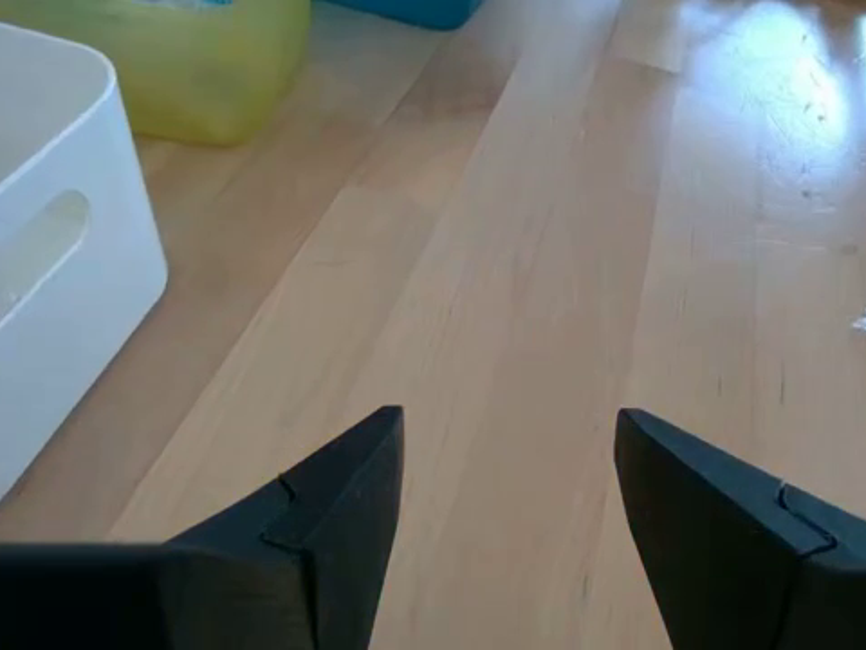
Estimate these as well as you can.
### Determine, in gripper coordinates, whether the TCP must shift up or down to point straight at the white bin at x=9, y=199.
It's up.

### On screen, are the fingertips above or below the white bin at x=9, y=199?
The fingertips appear below the white bin at x=9, y=199 in the picture.

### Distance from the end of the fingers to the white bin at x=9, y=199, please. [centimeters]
13.2 cm from the fingertips.

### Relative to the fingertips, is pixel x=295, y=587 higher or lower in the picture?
In the picture, pixel x=295, y=587 appears lower than the fingertips.

